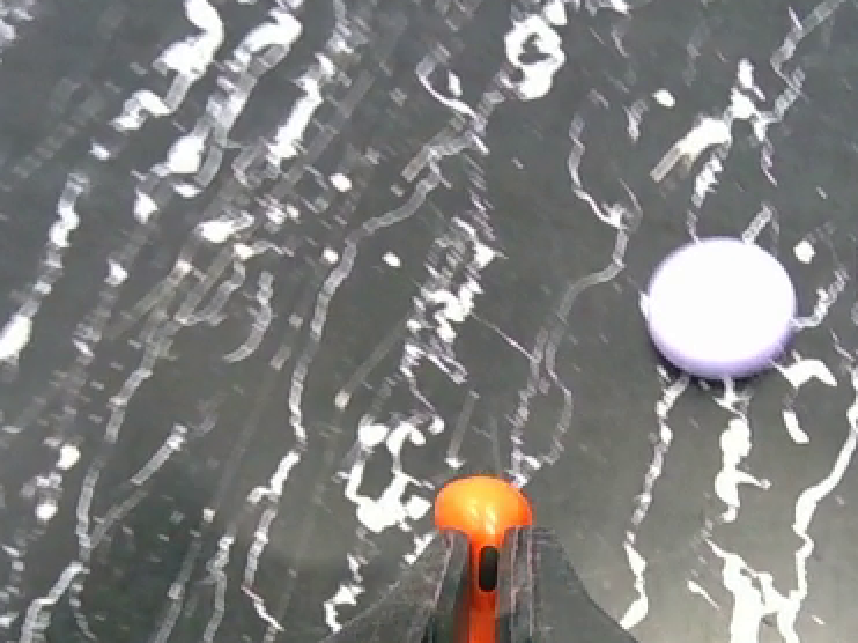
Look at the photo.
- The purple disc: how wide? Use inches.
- 1.9in.
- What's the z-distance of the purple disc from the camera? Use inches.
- 11.7in.
